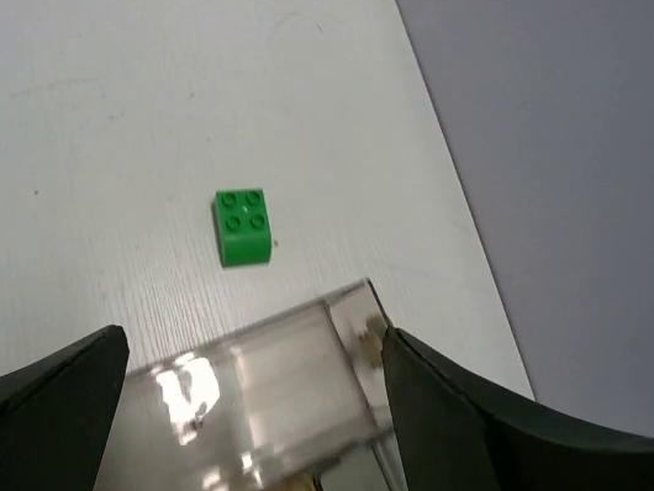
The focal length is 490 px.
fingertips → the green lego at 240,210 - 7.0 in
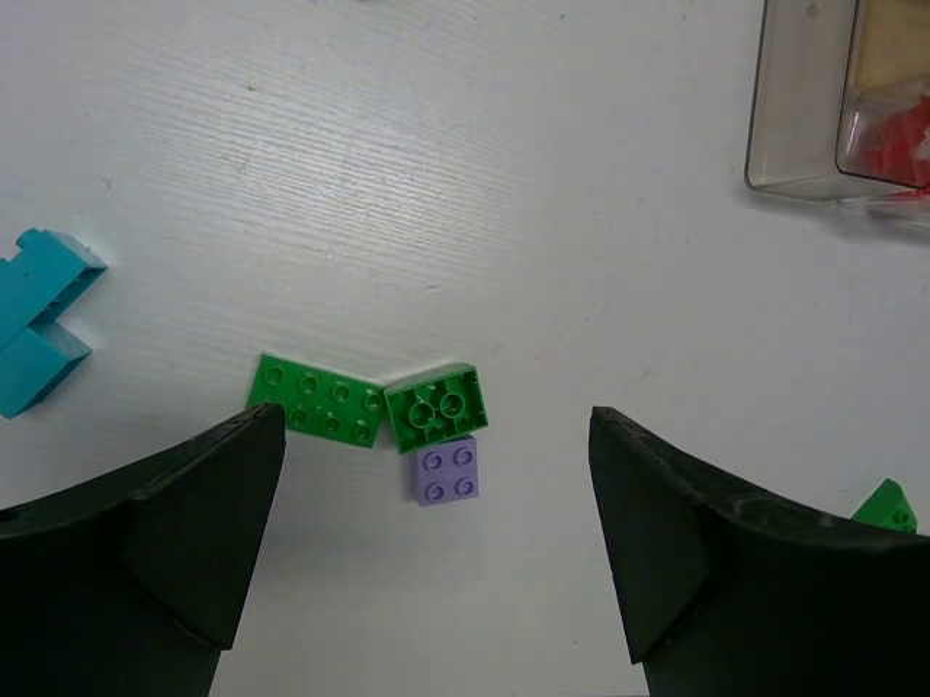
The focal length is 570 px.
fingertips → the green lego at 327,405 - 5.5 in
